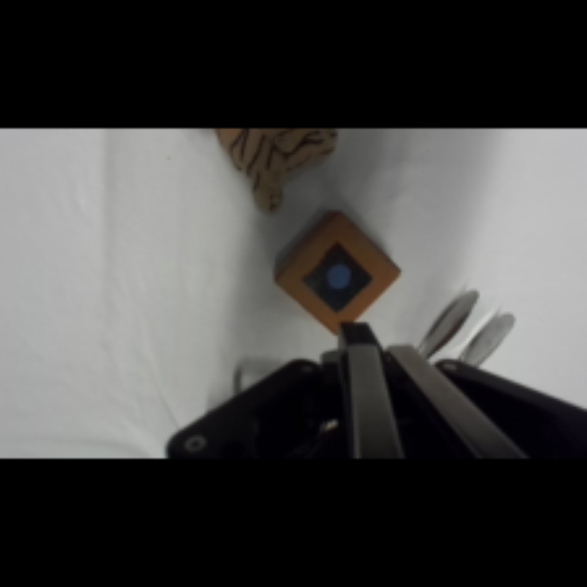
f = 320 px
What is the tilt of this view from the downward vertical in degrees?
15 degrees
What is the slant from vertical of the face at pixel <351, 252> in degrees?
89 degrees
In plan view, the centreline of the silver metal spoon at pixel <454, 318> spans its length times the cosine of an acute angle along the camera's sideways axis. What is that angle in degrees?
57 degrees
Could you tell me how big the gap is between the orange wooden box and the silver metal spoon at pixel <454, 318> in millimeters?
95 millimeters
